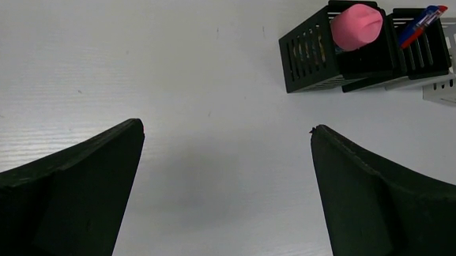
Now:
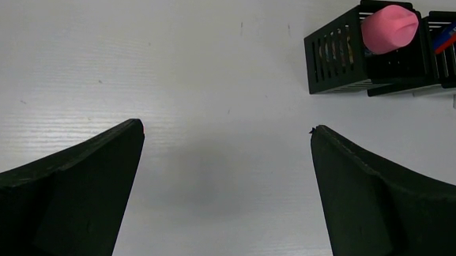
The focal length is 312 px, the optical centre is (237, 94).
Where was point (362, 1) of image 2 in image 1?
[330, 1]
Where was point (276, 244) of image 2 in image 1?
[263, 241]
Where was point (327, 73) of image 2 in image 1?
[302, 71]
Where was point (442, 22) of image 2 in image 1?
[406, 18]
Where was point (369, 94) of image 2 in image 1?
[344, 90]
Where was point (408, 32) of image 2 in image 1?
[373, 29]
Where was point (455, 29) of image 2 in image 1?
[418, 24]
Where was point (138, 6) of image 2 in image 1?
[114, 15]
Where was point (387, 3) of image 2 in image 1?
[353, 2]
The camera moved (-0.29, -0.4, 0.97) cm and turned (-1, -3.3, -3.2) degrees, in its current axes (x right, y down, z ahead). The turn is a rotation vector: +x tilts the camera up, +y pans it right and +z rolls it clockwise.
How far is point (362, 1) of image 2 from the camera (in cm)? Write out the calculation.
In image 1: (330, 1)
Lens distortion: small
Without the rotation = (330, 1) rotated by (1, 3.3, 3.2) degrees = (356, -1)
Shift in x = 356 − 362 = -6 px, too small to triangulate
Depth ≈ 30.2 cm
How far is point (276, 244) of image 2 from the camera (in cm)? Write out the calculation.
In image 1: (263, 241)
Lens distortion: small
Without the rotation = (263, 241) rotated by (1, 3.3, 3.2) degrees = (273, 237)
Shift in y = 237 − 244 = -7 px, too small to triangulate
Depth ≈ 35.1 cm
